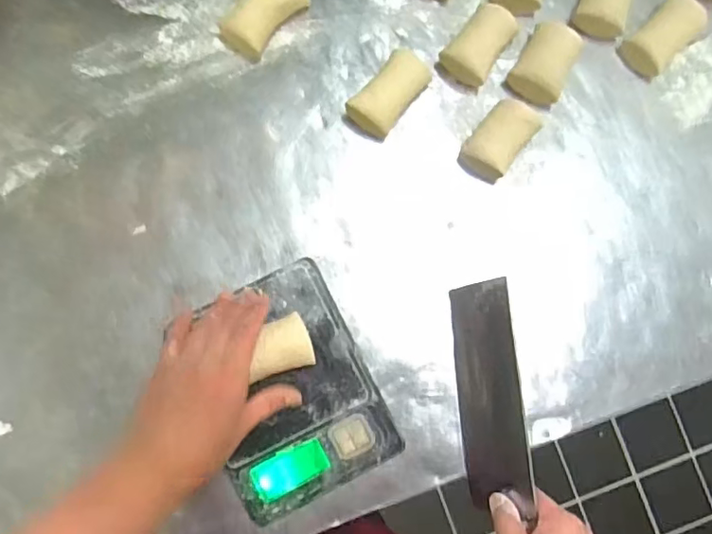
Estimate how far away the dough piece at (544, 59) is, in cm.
58.3
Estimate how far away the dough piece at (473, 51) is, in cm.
57.6
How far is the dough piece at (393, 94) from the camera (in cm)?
56.1
